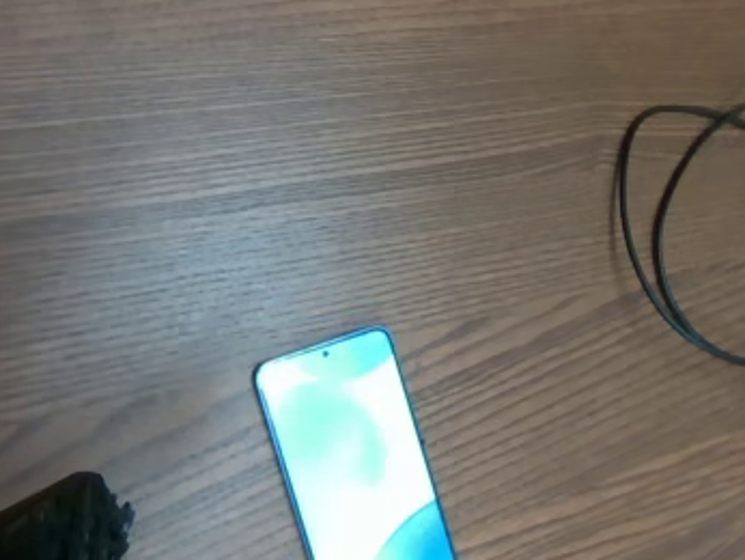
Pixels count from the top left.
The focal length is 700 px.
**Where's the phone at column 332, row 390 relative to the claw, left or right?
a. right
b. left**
b. left

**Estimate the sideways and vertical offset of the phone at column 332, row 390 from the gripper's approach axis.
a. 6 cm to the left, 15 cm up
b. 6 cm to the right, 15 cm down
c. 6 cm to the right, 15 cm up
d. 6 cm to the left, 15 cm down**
d. 6 cm to the left, 15 cm down

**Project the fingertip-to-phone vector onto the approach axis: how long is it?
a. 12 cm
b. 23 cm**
b. 23 cm

